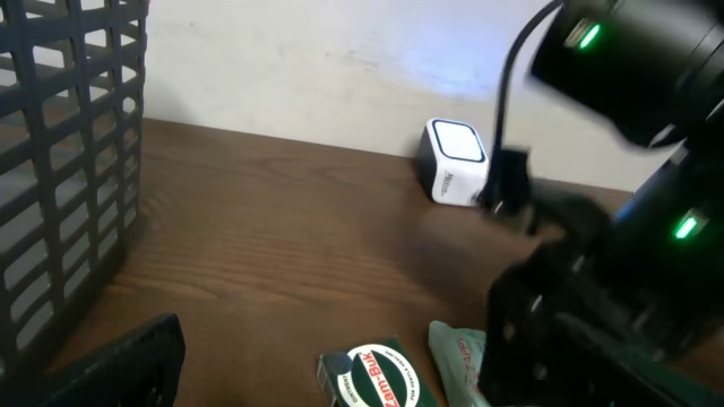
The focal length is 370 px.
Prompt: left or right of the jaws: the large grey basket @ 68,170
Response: Left

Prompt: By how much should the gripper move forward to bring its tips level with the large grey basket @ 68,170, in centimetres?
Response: Approximately 10.3 cm

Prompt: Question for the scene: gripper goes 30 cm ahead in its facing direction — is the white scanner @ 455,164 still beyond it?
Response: Yes

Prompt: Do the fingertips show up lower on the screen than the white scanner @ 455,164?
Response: Yes

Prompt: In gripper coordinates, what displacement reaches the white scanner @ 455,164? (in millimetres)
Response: 121 mm right, 97 mm down and 396 mm forward

